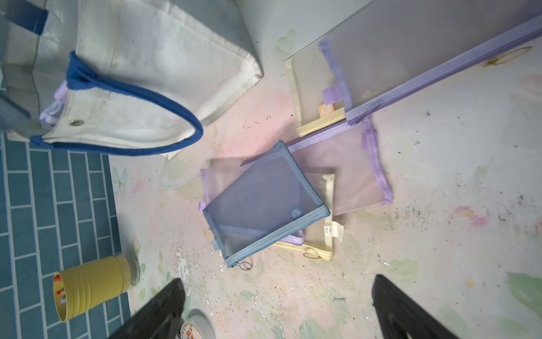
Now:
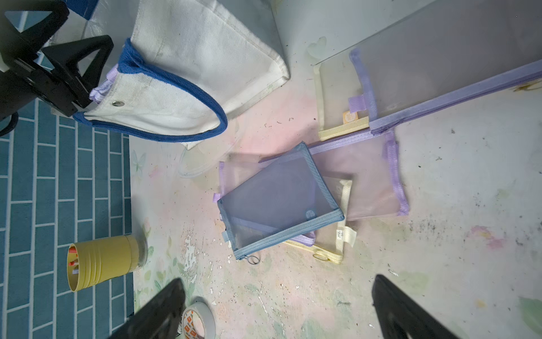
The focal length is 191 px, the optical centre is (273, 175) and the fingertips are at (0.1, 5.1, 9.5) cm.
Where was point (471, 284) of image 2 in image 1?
[459, 265]
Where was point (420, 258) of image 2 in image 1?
[408, 245]
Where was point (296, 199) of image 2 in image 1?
[280, 200]
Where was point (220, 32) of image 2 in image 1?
[179, 34]
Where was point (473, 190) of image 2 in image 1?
[453, 171]
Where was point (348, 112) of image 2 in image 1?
[323, 105]
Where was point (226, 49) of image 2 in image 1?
[189, 51]
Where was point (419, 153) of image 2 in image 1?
[397, 139]
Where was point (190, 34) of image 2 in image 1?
[146, 40]
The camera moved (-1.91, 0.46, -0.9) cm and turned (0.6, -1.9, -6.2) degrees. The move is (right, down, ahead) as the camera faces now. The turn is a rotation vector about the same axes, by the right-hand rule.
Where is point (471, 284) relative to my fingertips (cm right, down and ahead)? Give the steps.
Match in image 1: (459, 265)
Lens distortion: small, but non-square pixels can throw off triangulation
Depth ≈ 21.4 cm
Right of the camera ≈ 22.3 cm
Down from the camera ≈ 11.4 cm
Offset = (right, down, depth) - fingertips = (22.3, 11.4, 21.4) - (0.1, 5.1, 9.5) = (22.2, 6.3, 11.9) cm
Would closing now pinch that exact spot? no
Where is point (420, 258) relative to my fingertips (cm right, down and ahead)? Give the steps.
Match in image 1: (408, 245)
Lens distortion: small
Corrected for the turn = (408, 245) rotated by (-0.6, 1.9, 6.2) degrees = (410, 264)
Parallax in x = 410 - 420 = -10 px
Pixels from centre = 410 - 273 = 137 px
Depth = (focal length × move right - pixels from centre × move ahead) / parallax = (191 × (-1.91) - 137 × (-0.9)) / (-10) = (-364.81 - (-123.3)) / (-10) = -241.51 / (-10) = 24.2 cm
Right of the camera ≈ 18.7 cm
Down from the camera ≈ 9.8 cm
Offset = (right, down, depth) - fingertips = (18.7, 9.8, 24.2) - (0.1, 5.1, 9.5) = (18.6, 4.7, 14.7) cm
Would closing now pinch that exact spot? no
